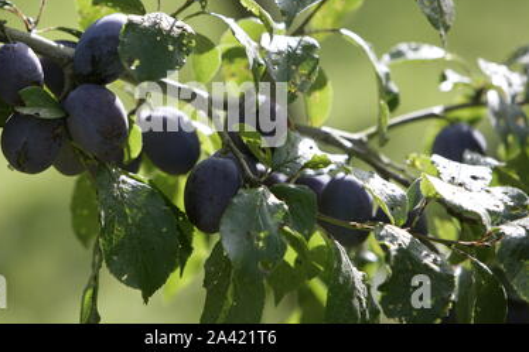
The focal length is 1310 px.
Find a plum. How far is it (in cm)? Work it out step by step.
Pixel: (96, 120)
Edges: (79, 85), (116, 160)
Size in pixels = √((116 - 79)² + (160 - 85)²) = 84 px
Real size ≈ 3.7 cm
Distance from the camera = focal length · real size / size in pixels = 1310 · 3.7 / 84 = 57.7 cm
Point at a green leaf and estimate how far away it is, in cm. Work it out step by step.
Pixel: (136, 232)
Edges: (113, 168), (156, 290)
Size in pixels = √((156 - 113)² + (290 - 168)²) = 129 px
Real size ≈ 5.8 cm
Distance from the camera = focal length · real size / size in pixels = 1310 · 5.8 / 129 = 58.9 cm
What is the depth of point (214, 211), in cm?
59.7
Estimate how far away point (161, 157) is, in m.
0.66
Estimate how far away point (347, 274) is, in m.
0.60
